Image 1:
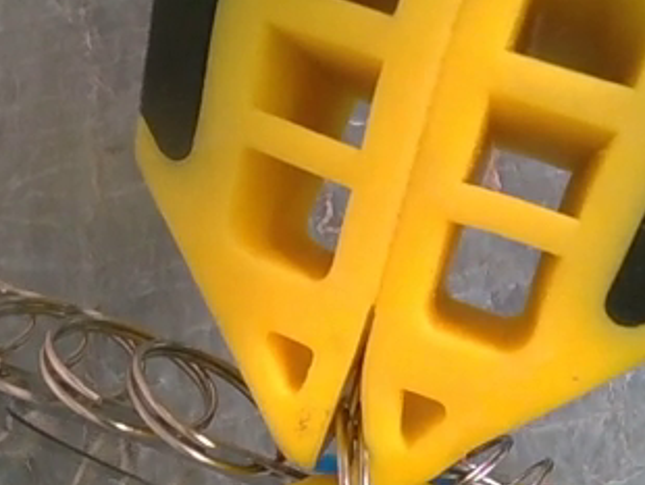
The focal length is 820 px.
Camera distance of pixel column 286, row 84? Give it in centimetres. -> It's 7.8 cm away.
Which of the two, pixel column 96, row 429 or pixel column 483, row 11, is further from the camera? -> Pixel column 96, row 429 is the farther one.
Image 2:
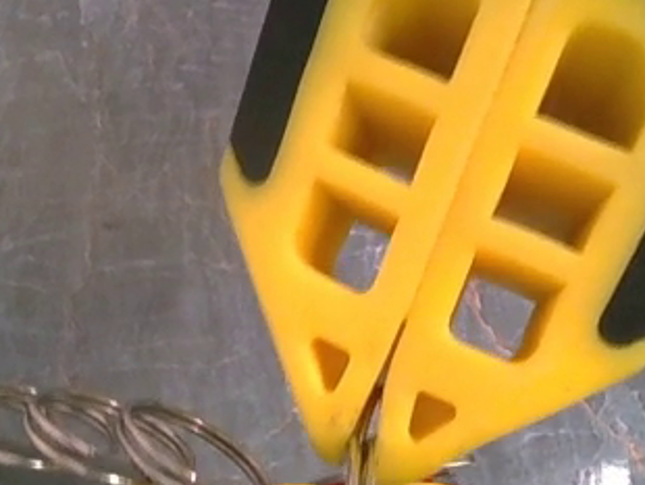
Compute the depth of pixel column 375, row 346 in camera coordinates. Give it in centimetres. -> 9.2 cm, roughly.
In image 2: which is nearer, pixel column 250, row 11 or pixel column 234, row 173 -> Pixel column 234, row 173, I think.
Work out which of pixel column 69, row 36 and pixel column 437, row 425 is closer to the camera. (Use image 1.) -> Going with pixel column 437, row 425.
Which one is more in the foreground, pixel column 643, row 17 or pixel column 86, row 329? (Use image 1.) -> Pixel column 643, row 17, it seems.
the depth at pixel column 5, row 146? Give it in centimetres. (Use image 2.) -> It's roughly 35.2 cm from the lens.
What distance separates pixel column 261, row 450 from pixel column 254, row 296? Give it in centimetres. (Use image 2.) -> Somewhere around 6.1 cm.
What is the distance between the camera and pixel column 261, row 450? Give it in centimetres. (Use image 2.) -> The camera is 28.6 cm from pixel column 261, row 450.
